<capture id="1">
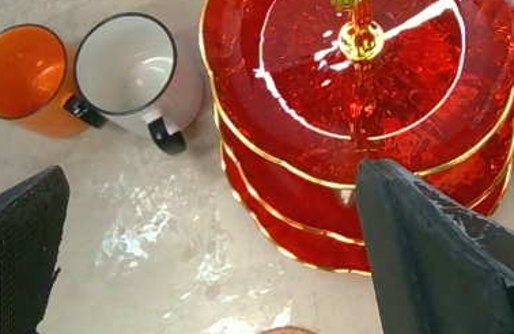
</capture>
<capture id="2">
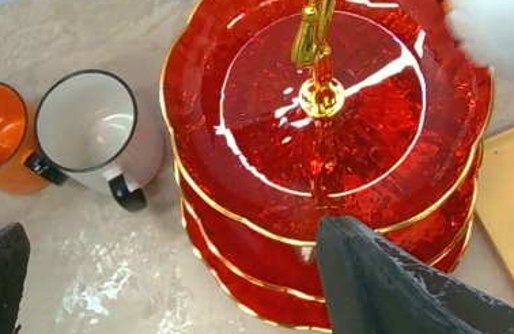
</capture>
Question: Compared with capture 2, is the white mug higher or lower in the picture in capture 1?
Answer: Higher

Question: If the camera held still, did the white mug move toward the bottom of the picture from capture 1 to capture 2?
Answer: Yes

